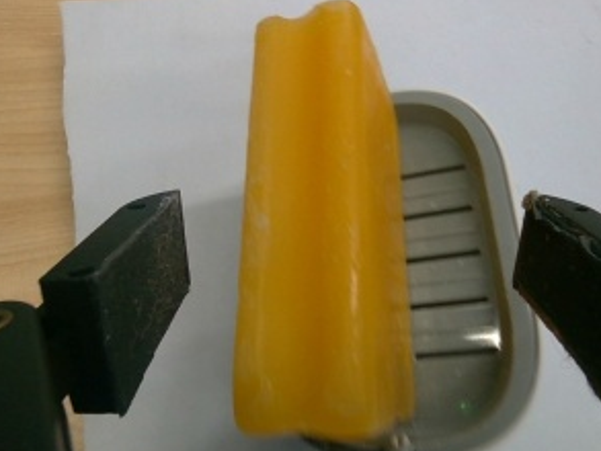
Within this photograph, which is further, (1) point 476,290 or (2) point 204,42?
(2) point 204,42

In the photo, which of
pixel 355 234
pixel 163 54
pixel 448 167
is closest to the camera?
pixel 355 234

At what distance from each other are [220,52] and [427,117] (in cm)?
11.4

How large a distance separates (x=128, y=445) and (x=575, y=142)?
0.254 m

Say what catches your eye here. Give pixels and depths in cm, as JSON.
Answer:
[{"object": "grey slotted soap dish", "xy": [474, 292], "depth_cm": 15.4}]

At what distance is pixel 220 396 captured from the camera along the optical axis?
173 mm

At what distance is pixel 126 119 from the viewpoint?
0.691 feet

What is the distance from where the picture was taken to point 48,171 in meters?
0.207

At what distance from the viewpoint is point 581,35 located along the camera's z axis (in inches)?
10.10

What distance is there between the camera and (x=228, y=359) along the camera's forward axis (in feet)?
0.581

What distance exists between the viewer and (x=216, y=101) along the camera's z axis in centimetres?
21.7

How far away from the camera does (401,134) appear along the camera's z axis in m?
0.177

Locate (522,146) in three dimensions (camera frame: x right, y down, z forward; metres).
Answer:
(0.116, -0.041, 0.226)

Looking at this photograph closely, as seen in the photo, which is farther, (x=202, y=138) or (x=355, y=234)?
(x=202, y=138)

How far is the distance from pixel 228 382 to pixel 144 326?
9.7cm

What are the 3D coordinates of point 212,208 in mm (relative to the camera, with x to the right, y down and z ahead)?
(-39, -8, 200)

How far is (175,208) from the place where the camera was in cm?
10.1

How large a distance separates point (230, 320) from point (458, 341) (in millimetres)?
89
